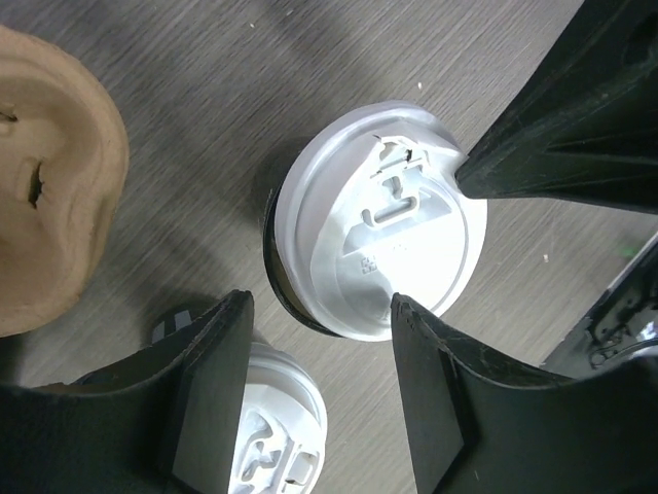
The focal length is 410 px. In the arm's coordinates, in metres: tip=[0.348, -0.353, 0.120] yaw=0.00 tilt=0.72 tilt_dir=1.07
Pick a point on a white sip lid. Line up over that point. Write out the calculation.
White sip lid: pixel (375, 221)
Where the gripper would land: (320, 298)
Offset right in the image: about 0.018 m
Offset up in the image: about 0.029 m
Image right, in the arm's axes = (cos(yaw), sin(yaw)) = (cos(0.00), sin(0.00)) = (1.000, 0.000)
Image up, in the arm's axes = (-sin(yaw), cos(yaw)) = (0.000, 1.000)
Move = offset right * image right + offset up * image up = 0.018 * (1.000, 0.000) + 0.029 * (0.000, 1.000) = (0.018, 0.029) m
New position = tip + move = (0.348, -0.353) + (0.018, 0.029) = (0.366, -0.324) m
Distance to move = sqrt(0.018^2 + 0.029^2) = 0.034 m
Already lined up (within 0.02 m)? 0.034 >= 0.02, so no
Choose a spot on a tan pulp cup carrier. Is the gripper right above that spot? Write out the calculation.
Tan pulp cup carrier: pixel (63, 131)
Where the gripper would land: (320, 298)
Offset right in the image: about -0.086 m
Offset up in the image: about 0.060 m
Image right, in the arm's axes = (cos(yaw), sin(yaw)) = (cos(0.00), sin(0.00)) = (1.000, 0.000)
Image up, in the arm's axes = (-sin(yaw), cos(yaw)) = (0.000, 1.000)
Move = offset right * image right + offset up * image up = -0.086 * (1.000, 0.000) + 0.060 * (0.000, 1.000) = (-0.086, 0.060) m
New position = tip + move = (0.348, -0.353) + (-0.086, 0.060) = (0.262, -0.293) m
Distance to move = sqrt((-0.086)^2 + 0.060^2) = 0.105 m
Lined up (within 0.02 m)? 0.105 >= 0.02, so no
